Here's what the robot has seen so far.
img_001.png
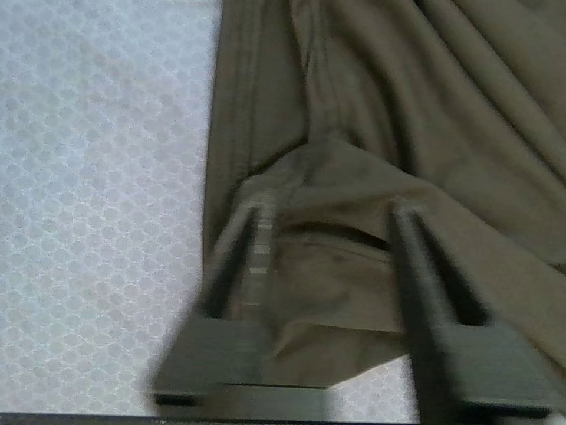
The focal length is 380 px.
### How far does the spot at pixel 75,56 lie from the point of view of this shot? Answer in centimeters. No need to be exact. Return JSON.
{"estimate_cm": 19}

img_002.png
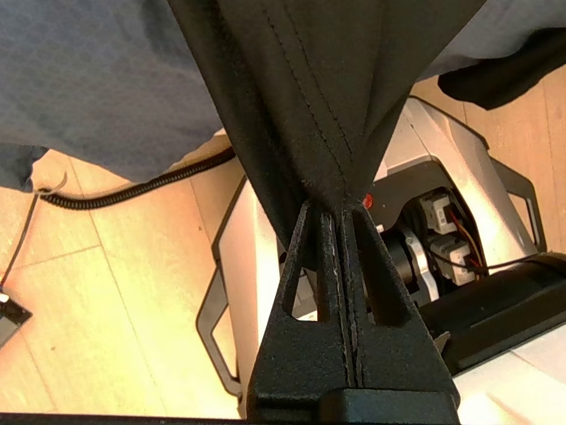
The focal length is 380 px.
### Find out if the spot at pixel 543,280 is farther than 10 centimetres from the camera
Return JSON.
{"estimate": true}

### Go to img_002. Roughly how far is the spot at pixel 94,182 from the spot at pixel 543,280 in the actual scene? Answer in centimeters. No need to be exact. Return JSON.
{"estimate_cm": 74}

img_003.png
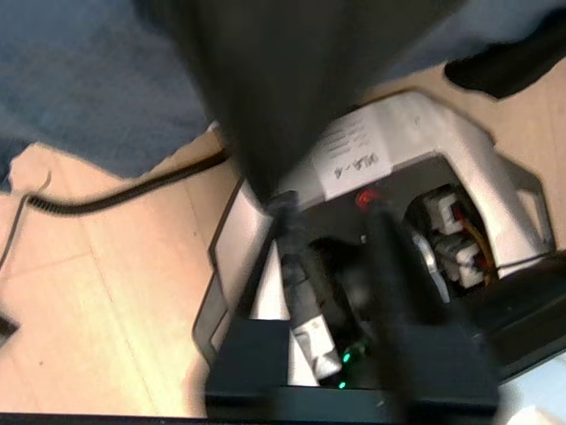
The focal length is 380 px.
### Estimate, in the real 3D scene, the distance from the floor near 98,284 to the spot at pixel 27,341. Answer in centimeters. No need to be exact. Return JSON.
{"estimate_cm": 17}

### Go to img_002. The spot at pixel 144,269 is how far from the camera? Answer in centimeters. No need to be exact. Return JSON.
{"estimate_cm": 79}

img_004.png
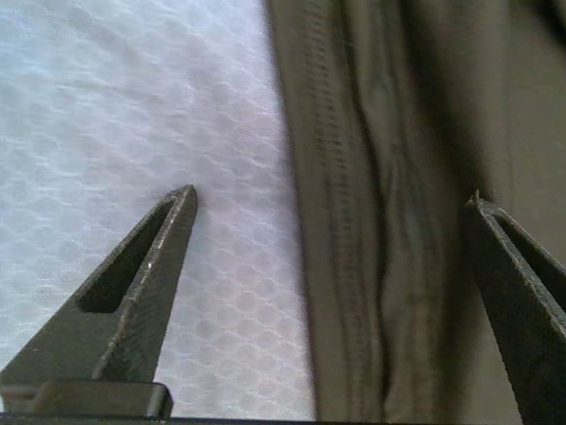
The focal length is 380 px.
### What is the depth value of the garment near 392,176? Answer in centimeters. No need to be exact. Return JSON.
{"estimate_cm": 12}

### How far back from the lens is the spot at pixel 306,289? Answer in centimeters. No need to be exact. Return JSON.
{"estimate_cm": 13}

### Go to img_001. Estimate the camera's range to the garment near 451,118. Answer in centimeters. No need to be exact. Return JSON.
{"estimate_cm": 20}

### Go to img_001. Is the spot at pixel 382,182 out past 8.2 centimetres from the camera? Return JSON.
{"estimate": true}

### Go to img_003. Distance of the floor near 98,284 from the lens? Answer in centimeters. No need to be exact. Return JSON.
{"estimate_cm": 75}

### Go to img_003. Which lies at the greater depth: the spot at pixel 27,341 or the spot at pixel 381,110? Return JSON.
{"estimate": "spot at pixel 27,341"}

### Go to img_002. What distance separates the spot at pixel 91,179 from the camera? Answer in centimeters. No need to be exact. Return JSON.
{"estimate_cm": 75}

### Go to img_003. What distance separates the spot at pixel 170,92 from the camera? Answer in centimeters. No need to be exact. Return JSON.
{"estimate_cm": 27}

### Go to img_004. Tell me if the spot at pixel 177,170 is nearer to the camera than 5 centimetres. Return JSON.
{"estimate": false}

